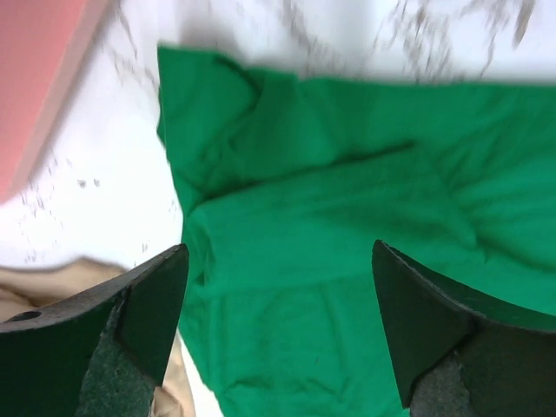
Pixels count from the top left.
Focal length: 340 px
the cloth at (26, 290) distance (gripper tips)	0.293 m
